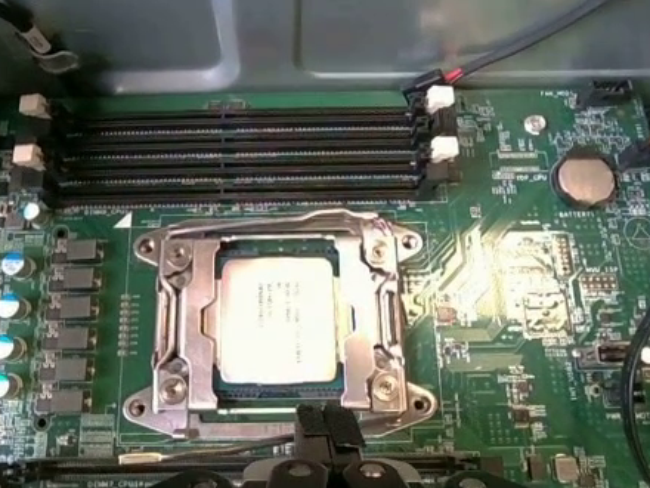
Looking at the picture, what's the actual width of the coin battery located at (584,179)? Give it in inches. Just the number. 0.9
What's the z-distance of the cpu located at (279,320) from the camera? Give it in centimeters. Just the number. 19.7
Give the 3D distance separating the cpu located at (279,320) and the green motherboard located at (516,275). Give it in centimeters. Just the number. 8.7
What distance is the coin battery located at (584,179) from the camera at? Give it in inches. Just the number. 8.4
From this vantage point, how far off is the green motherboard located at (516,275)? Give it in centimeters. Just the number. 20.8
